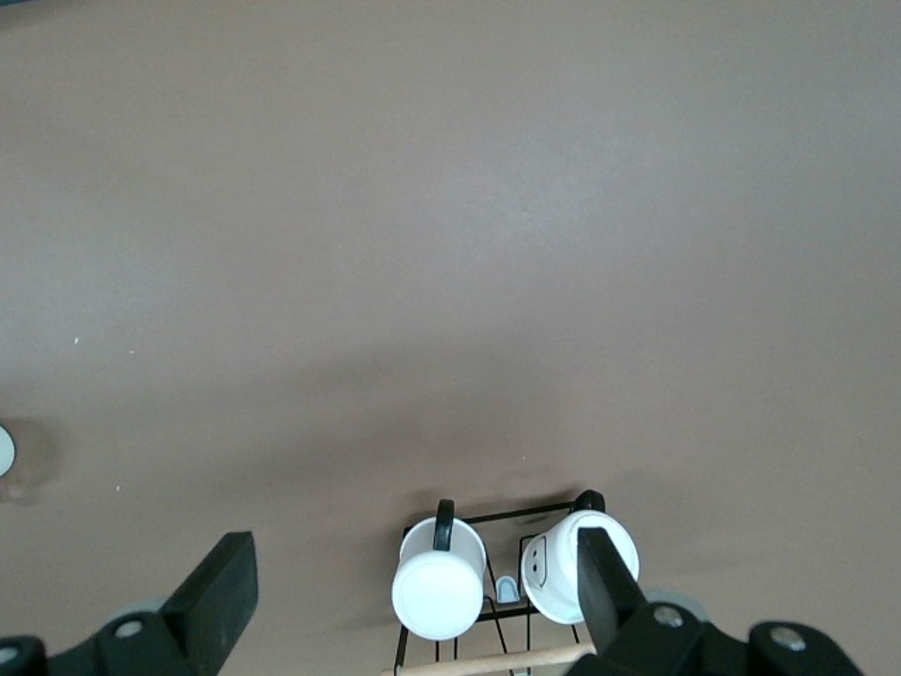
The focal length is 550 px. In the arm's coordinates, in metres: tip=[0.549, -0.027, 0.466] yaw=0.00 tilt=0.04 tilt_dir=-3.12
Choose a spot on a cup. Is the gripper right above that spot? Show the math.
Cup: at (437, 590)
Spot straight below the gripper: (457, 344)
Error right in the image ≈ -0.019 m
Error up in the image ≈ -0.219 m
Image right, in the arm's axes = (cos(yaw), sin(yaw)) = (cos(0.00), sin(0.00)) = (1.000, 0.000)
Image up, in the arm's axes = (-sin(yaw), cos(yaw)) = (0.000, 1.000)
Move = error right × image right + error up × image up = -0.019 × (1.000, 0.000) + (-0.219) × (0.000, 1.000) = (-0.019, -0.219) m
Goal = tip + move = (0.549, -0.027) + (-0.019, -0.219) = (0.530, -0.246) m
Length of the move = √((-0.019)² + (-0.219)²) = 0.220 m
Lined up (within 0.02 m)? 0.220 ≥ 0.02, so no
